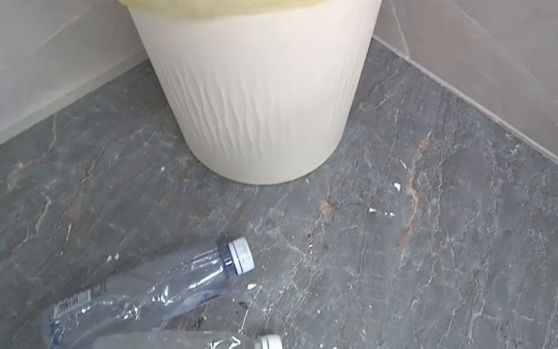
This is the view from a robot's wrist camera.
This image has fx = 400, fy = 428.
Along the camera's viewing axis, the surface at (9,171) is 51 centimetres out.
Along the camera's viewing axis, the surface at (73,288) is 44 centimetres out.
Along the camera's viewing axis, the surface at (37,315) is 43 centimetres out.
